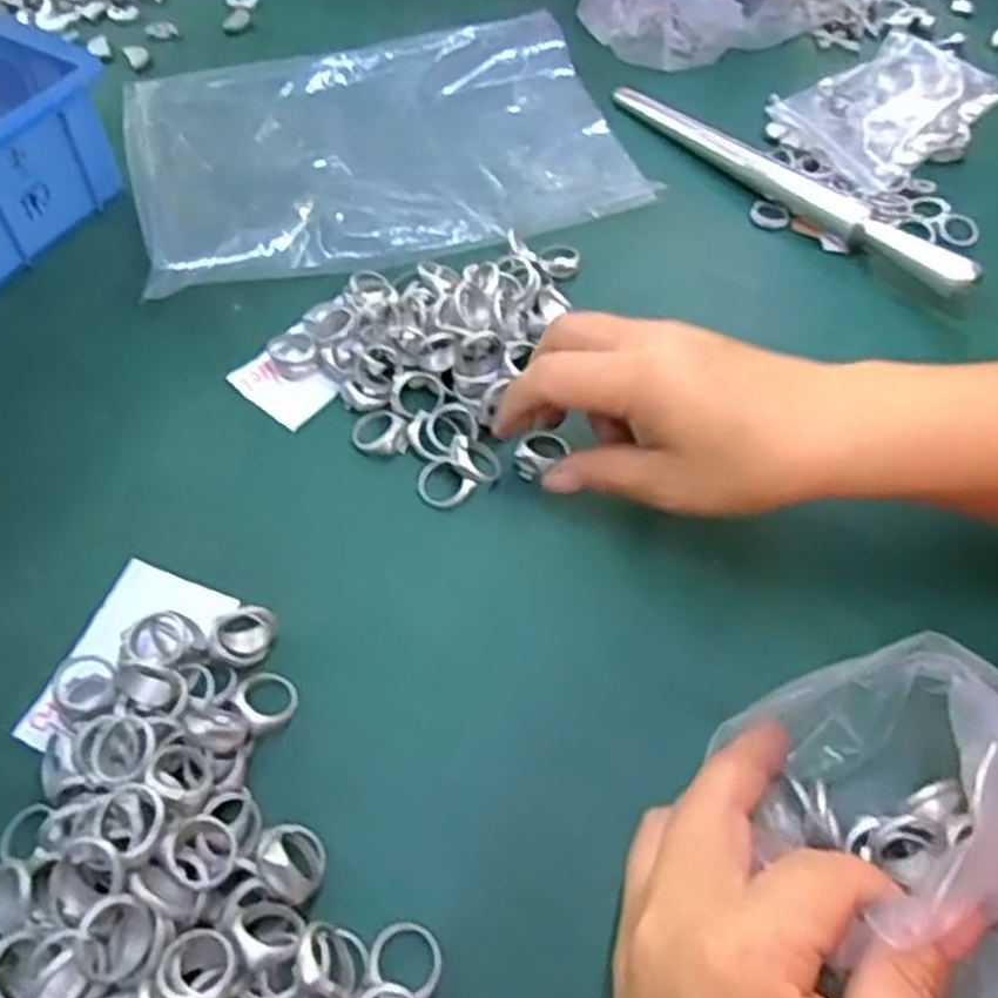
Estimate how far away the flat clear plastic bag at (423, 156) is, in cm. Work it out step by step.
Edge pixels: (133, 200), (606, 118)
True span ≈ 29.6 cm
Span in pixels = √((606 − 133)² + (200 − 118)²) = 480 px
Focal length ≈ 900 px
Depth = focal length × true span / span in pixels = 900 × 29.6 / 480 = 55.5 cm
